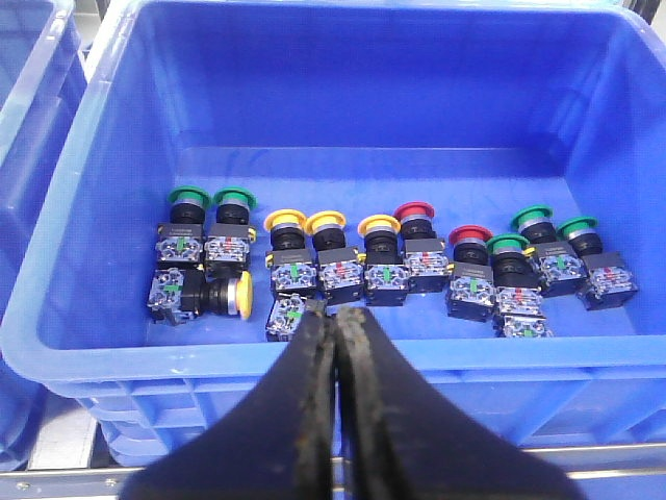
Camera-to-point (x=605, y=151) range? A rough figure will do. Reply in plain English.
About 468 mm.
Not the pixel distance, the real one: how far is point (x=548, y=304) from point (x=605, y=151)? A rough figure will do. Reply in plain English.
Somewhere around 152 mm.
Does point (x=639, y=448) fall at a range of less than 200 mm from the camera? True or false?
false
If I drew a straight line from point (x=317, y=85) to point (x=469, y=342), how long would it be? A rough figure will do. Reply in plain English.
315 mm
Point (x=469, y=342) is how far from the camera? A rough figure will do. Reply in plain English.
Somewhere near 240 mm.
